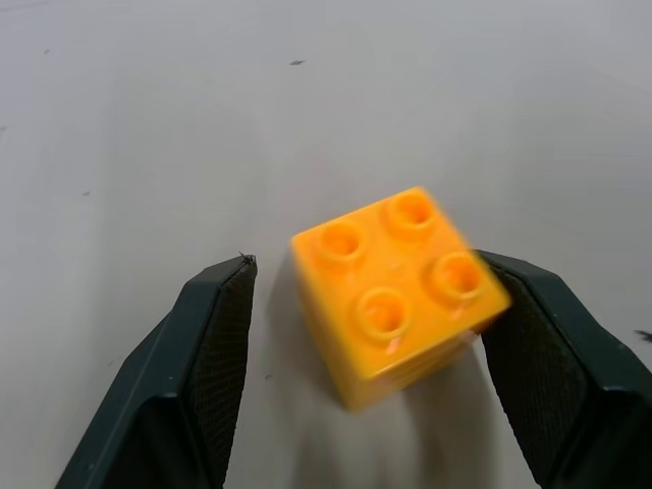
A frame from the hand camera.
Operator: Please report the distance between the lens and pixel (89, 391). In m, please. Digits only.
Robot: 0.100
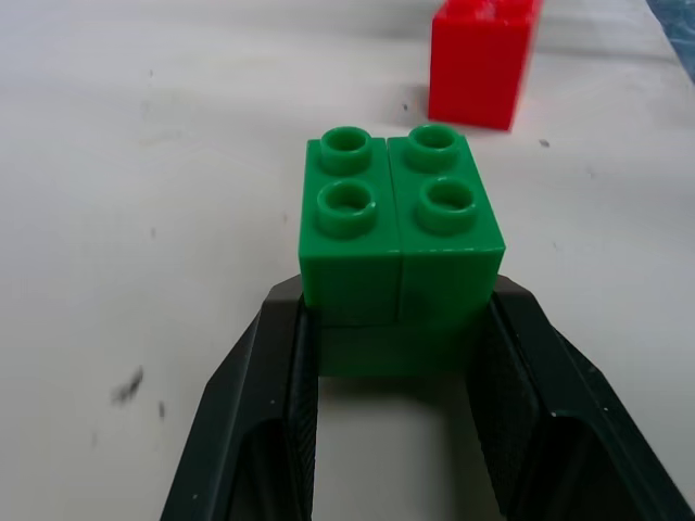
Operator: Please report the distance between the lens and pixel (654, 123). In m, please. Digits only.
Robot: 0.149
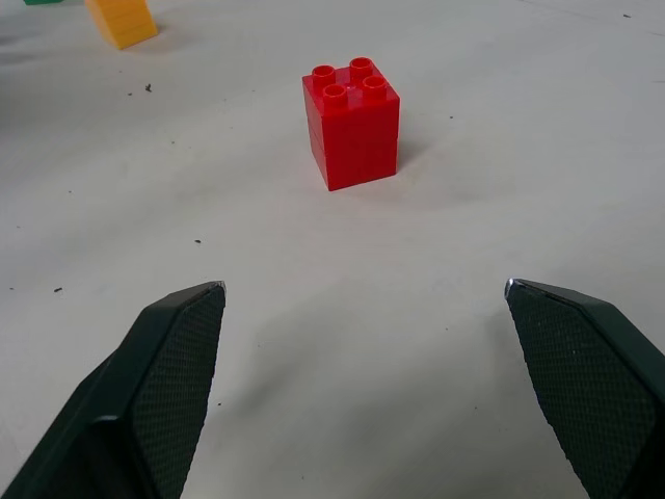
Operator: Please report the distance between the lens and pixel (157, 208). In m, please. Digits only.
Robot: 0.169
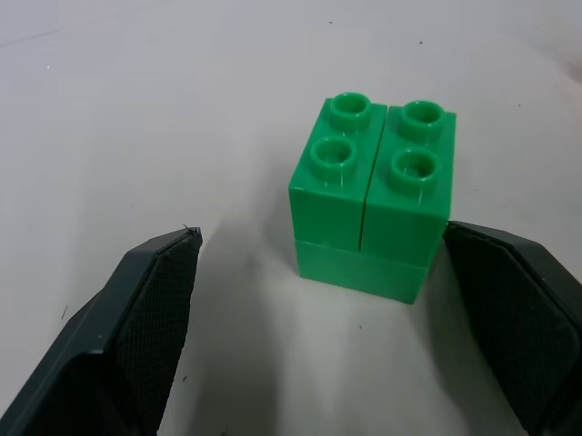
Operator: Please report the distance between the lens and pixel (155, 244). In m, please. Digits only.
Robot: 0.080
